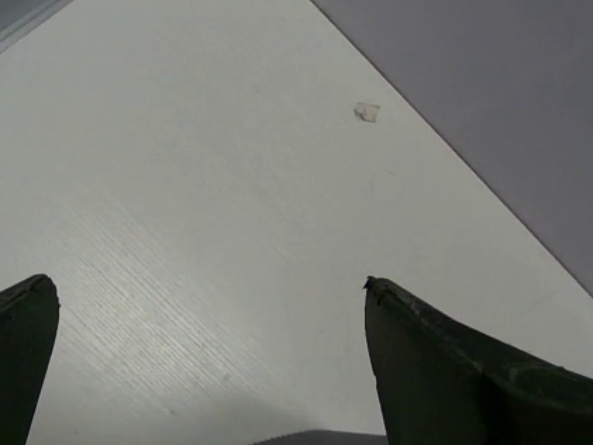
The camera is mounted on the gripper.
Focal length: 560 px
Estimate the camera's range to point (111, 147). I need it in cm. approximately 45.7 cm
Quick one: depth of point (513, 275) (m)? approximately 0.625 m
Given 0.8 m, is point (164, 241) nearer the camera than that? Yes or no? yes
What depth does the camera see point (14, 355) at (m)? approximately 0.113 m
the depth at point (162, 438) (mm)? approximately 421 mm
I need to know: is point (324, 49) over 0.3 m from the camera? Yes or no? yes
